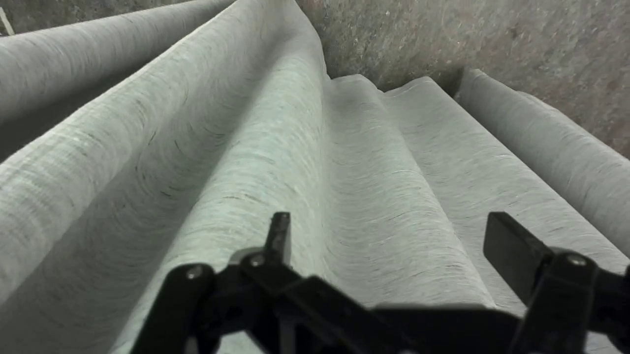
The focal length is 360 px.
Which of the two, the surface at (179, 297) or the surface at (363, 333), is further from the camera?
The surface at (179, 297).
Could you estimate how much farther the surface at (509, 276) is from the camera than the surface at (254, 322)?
2.3 centimeters.
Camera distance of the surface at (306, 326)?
8.7 centimeters.
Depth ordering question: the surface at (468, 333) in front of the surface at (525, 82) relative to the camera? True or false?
True.
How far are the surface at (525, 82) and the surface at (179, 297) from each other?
177.6 centimeters.
